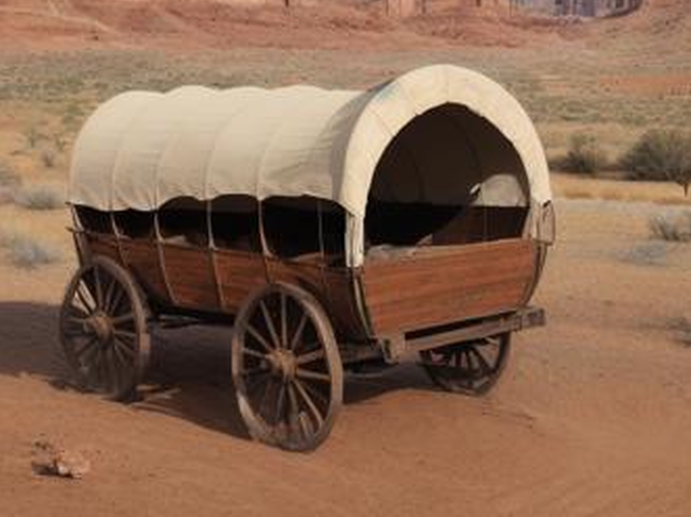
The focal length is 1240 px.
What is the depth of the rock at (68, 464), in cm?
685.9
